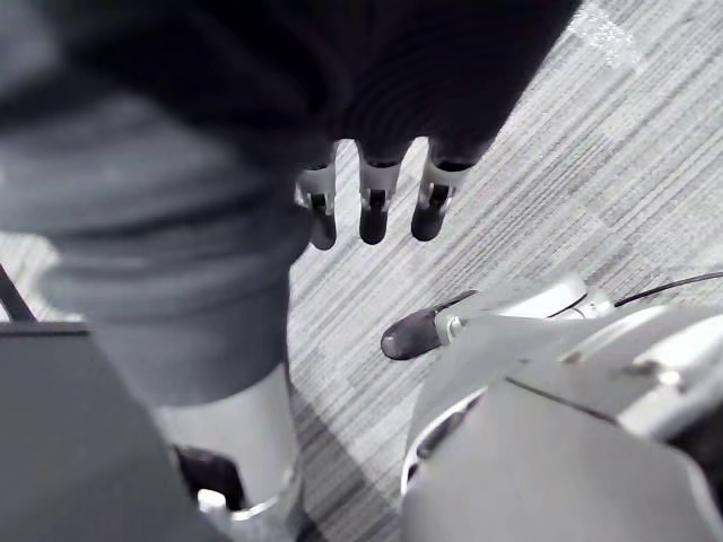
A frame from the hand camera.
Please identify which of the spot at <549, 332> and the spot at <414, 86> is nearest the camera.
spot at <414, 86>
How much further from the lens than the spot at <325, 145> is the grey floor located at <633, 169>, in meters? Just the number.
0.458
